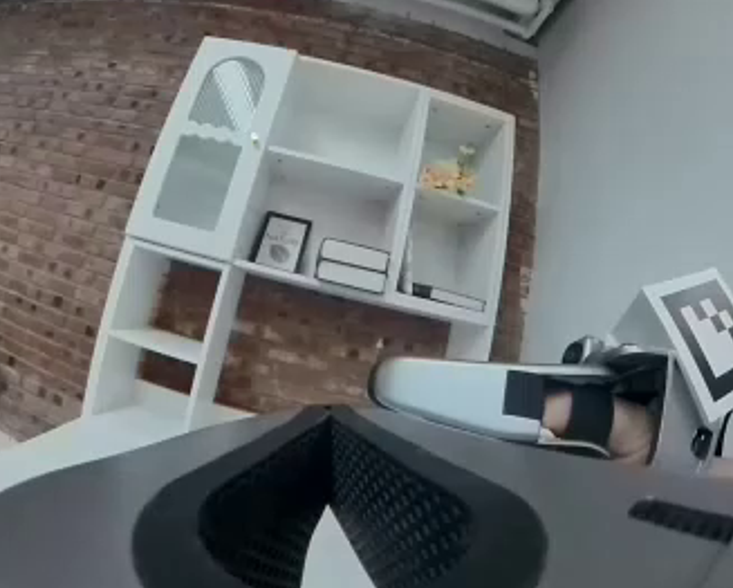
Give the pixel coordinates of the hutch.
(341, 194)

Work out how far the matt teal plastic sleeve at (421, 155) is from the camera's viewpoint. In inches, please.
Not in frame

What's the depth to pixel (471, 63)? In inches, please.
Around 51.0 inches

